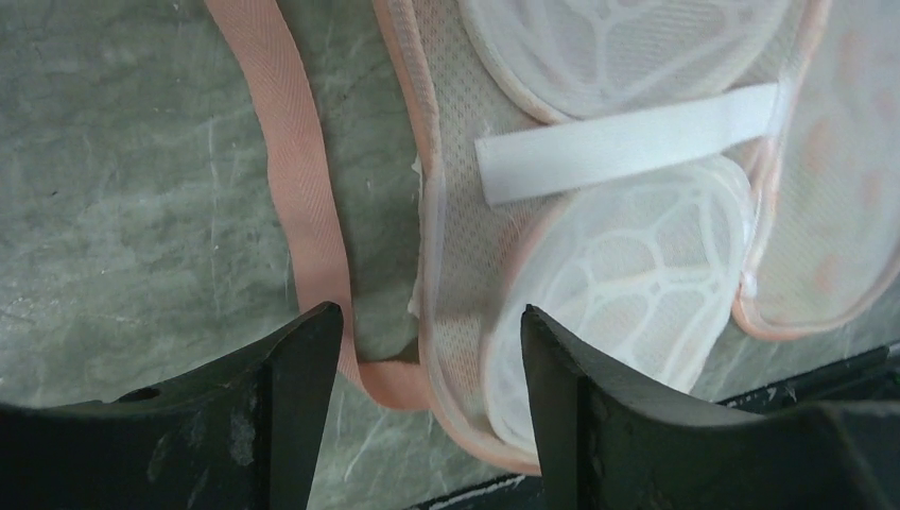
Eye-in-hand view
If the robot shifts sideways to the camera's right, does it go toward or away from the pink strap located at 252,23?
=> Away from.
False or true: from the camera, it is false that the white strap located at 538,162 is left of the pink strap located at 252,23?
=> True.
